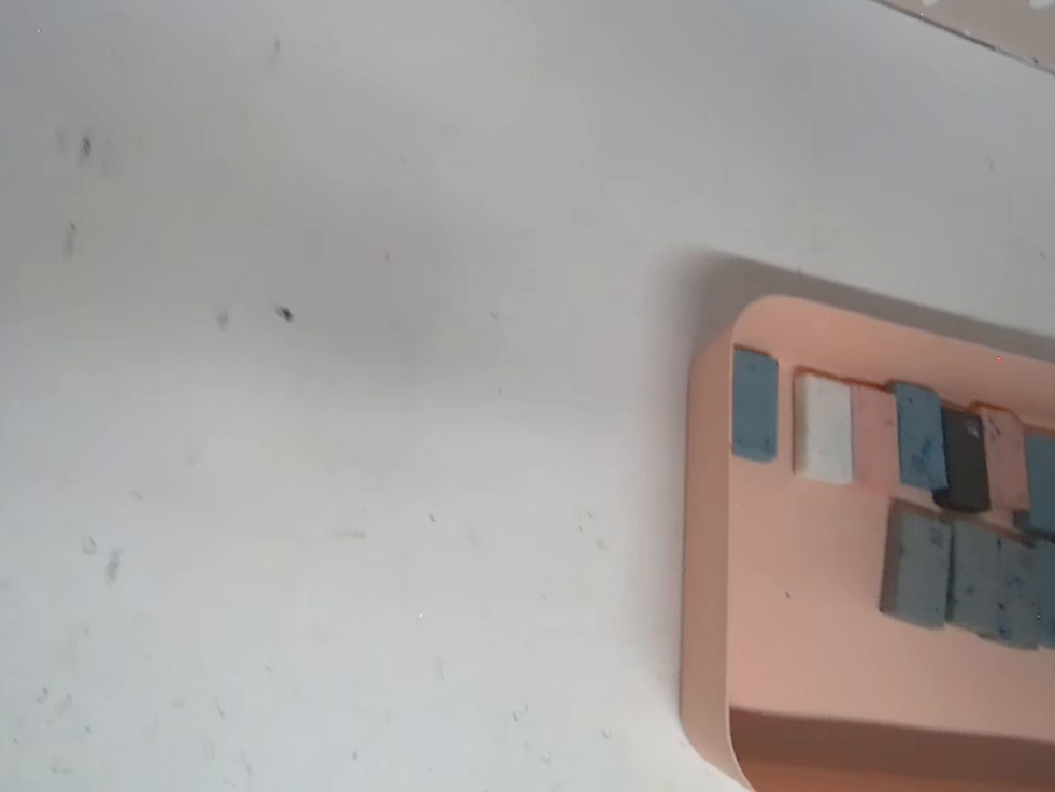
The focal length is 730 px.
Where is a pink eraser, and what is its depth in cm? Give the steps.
Location: (874, 409)
Endpoints: (873, 387), (876, 490)
Size in pixels = sqrt((876 - 873)^2 + (490 - 387)^2) = 103 px
Actual size ≈ 4.6 cm
Depth = focal length * actual size / size in pixels = 730 * 4.6 / 103 = 32.6 cm
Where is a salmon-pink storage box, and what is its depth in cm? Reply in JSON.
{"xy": [859, 713], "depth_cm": 31.5}
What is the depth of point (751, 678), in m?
0.306
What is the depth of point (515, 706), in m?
0.282
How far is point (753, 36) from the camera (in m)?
0.381
